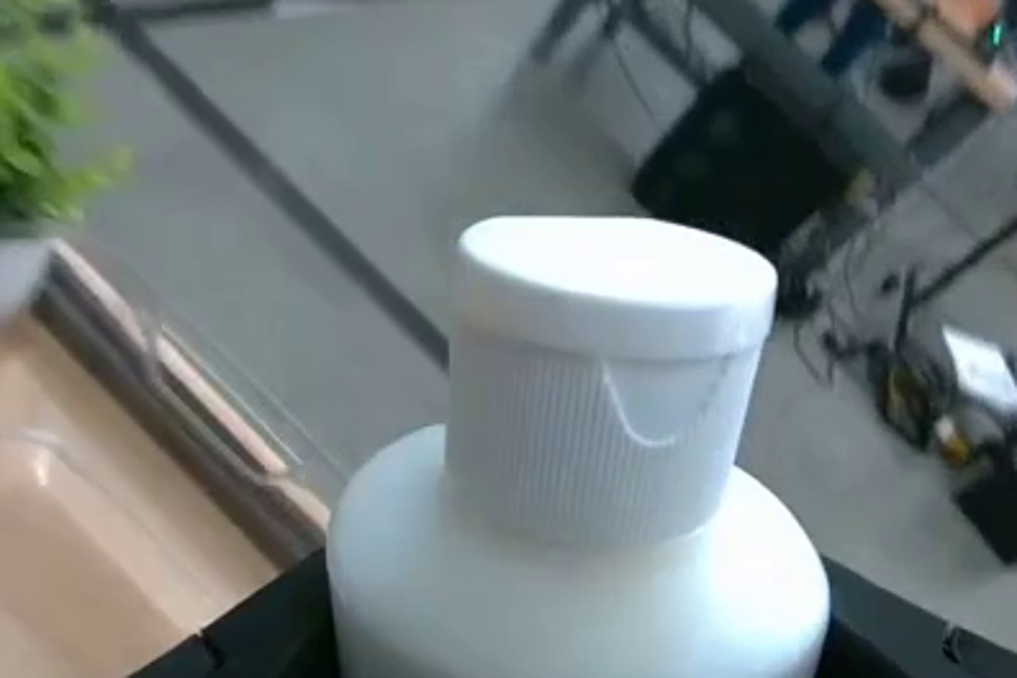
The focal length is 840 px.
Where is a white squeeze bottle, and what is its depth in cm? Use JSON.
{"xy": [573, 563], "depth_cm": 7.2}
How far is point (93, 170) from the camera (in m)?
0.30
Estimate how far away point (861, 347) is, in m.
2.91
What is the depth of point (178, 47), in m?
1.86
